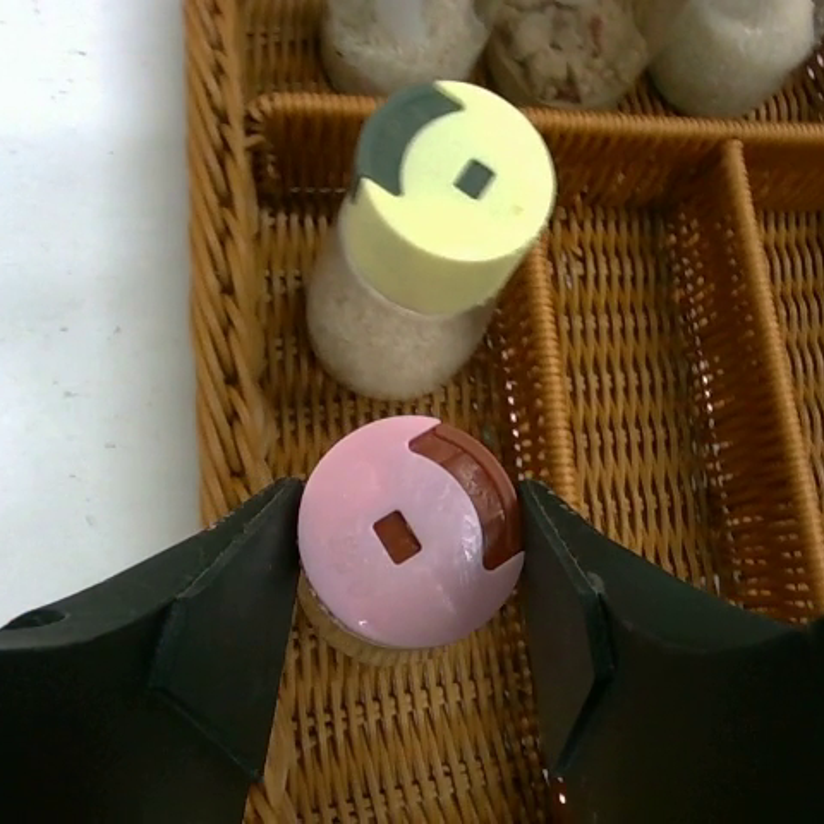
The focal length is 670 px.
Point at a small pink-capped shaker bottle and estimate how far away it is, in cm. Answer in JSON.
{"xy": [409, 534], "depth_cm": 13.5}
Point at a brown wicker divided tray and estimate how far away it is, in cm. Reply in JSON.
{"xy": [218, 256], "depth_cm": 19.5}
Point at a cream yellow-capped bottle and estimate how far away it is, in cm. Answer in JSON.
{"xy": [443, 179], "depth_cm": 15.3}
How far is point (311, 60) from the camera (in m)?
0.272
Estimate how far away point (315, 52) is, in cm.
27.4
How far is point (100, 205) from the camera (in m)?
0.251
